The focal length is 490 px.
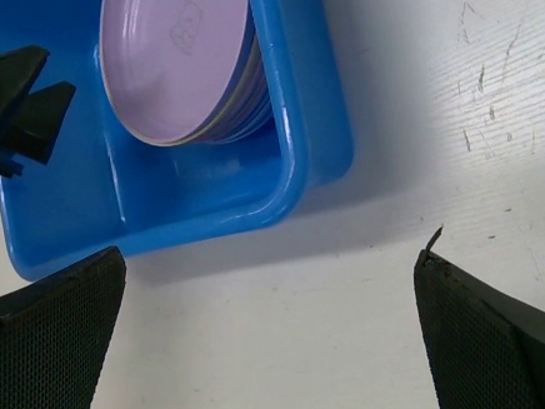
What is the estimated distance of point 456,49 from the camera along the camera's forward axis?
1.115ft

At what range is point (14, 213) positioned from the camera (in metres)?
0.524

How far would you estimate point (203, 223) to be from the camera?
0.333 metres

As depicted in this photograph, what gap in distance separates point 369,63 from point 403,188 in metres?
0.102

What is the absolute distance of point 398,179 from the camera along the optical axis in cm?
37.4

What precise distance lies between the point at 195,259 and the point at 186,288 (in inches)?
1.44

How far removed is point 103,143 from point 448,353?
56.0 centimetres

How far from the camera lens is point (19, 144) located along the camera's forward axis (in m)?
0.456

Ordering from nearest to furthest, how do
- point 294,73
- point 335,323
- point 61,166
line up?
1. point 294,73
2. point 335,323
3. point 61,166

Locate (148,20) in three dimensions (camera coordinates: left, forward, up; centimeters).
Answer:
(11.0, 43.7, 16.3)

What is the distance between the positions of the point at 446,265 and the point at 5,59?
37.0 cm

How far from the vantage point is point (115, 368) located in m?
0.627

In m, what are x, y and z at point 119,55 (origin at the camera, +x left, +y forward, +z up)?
(0.141, 0.456, 0.137)

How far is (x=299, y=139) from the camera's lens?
283 millimetres

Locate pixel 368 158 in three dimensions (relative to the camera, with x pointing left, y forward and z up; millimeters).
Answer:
(-77, 389, 37)

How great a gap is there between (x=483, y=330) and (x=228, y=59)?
1.058ft

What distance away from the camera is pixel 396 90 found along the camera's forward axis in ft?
1.215

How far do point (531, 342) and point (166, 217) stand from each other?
497 millimetres

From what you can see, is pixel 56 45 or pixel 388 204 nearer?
pixel 388 204

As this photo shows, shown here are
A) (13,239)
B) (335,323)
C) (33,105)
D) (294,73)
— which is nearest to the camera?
(294,73)

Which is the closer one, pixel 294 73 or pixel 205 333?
pixel 294 73

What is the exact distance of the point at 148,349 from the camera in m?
0.587

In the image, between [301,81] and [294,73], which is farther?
[301,81]
